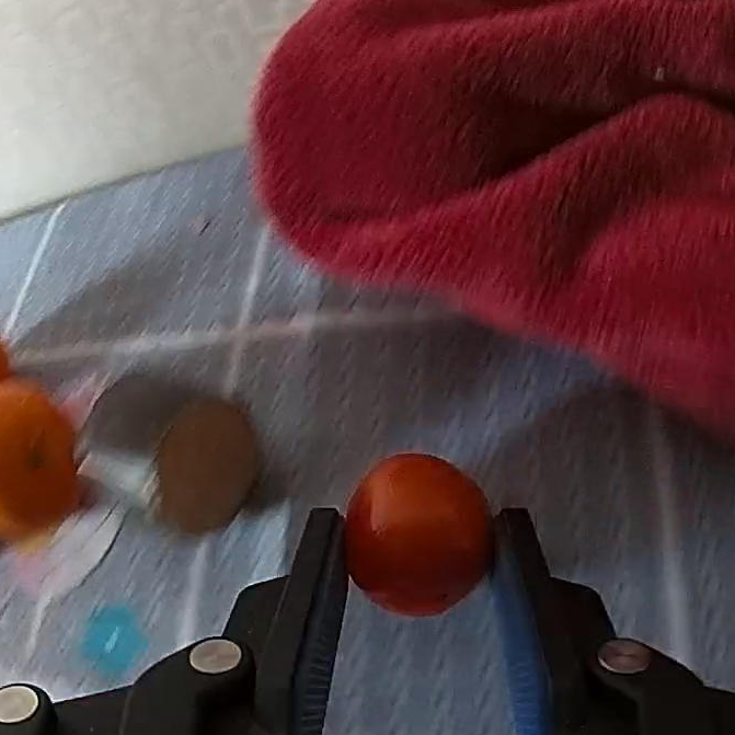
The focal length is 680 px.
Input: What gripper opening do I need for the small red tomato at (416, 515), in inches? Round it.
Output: 1 inch
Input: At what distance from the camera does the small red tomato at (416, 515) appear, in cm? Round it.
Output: 11 centimeters
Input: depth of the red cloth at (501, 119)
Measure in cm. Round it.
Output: 12 centimeters
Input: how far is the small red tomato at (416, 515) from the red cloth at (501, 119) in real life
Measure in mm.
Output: 75 millimeters
